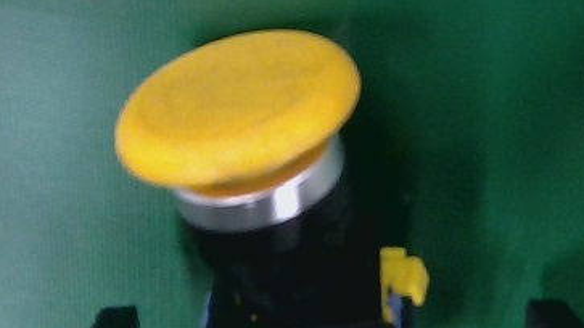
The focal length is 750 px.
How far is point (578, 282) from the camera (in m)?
0.145
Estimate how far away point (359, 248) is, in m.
0.127
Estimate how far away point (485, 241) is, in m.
0.144
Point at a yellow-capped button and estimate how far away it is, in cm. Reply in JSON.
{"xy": [250, 105], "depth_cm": 11.9}
